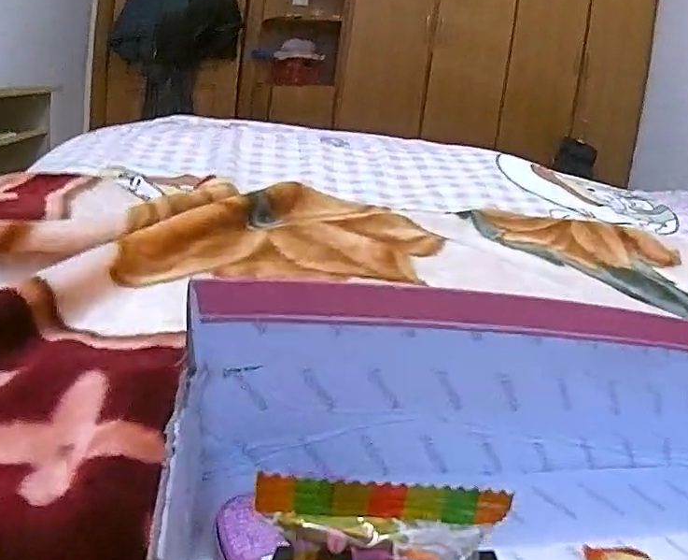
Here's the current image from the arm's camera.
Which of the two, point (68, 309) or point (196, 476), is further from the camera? Point (68, 309).
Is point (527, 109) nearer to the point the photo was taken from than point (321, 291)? No.
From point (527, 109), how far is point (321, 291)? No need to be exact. Approximately 286 centimeters.
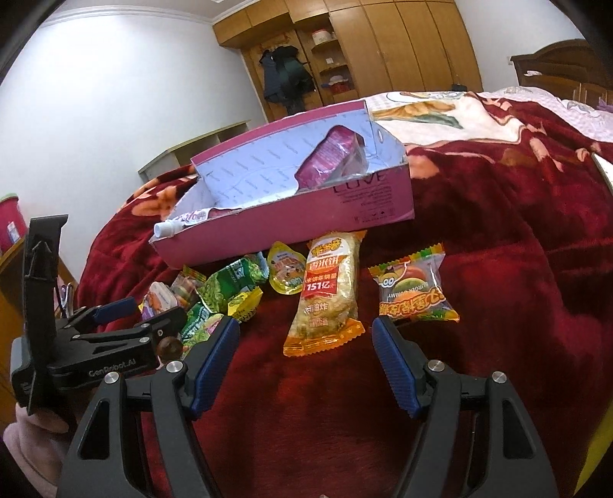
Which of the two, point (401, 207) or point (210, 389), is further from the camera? Point (401, 207).
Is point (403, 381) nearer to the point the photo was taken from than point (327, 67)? Yes.
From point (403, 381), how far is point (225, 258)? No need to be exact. Approximately 20 centimeters.
